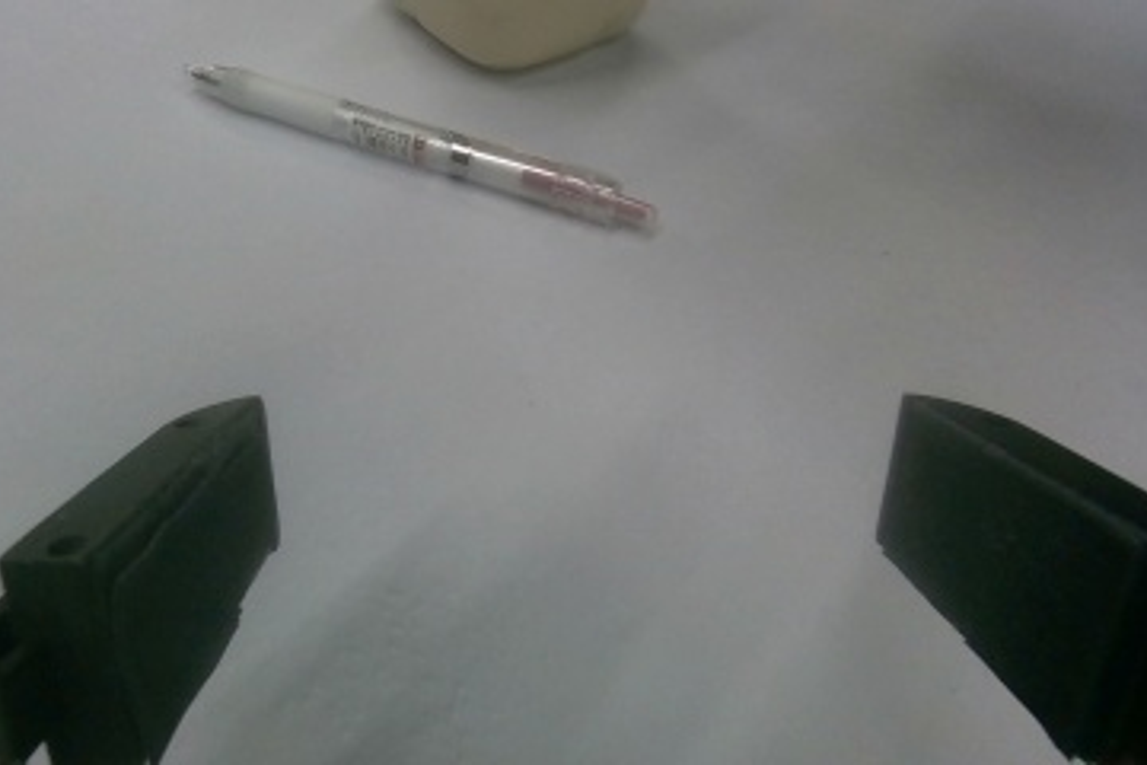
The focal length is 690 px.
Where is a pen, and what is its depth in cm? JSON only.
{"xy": [559, 183], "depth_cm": 19.1}
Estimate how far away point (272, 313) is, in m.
0.17
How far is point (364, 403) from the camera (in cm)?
15.3
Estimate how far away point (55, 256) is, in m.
0.17
